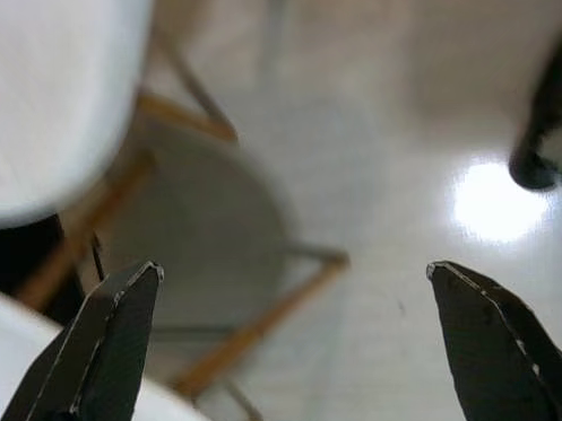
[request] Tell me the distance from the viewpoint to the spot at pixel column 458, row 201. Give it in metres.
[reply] 0.650
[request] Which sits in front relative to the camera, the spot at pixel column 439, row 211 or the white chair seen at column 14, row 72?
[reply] white chair seen at column 14, row 72
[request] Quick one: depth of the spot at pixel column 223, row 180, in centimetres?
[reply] 80.7
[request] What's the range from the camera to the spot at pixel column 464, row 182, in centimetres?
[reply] 64.0
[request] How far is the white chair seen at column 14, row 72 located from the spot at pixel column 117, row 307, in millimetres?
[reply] 312
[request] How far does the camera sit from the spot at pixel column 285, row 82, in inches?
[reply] 27.2
